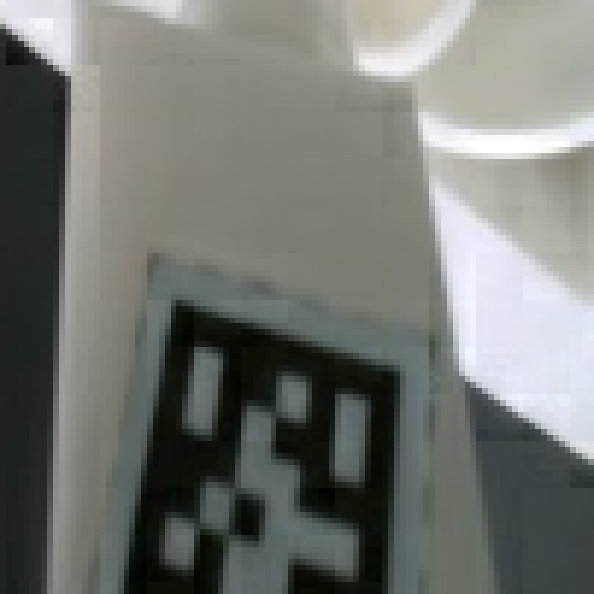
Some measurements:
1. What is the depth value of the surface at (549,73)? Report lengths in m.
Approximately 0.160 m.
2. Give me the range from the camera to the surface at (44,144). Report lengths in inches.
About 7.8 in.
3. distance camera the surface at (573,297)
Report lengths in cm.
Approximately 17.1 cm.
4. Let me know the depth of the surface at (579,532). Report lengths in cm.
It's about 24.2 cm away.
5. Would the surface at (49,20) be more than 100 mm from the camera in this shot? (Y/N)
Y.
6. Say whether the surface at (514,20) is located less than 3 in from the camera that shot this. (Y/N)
N.
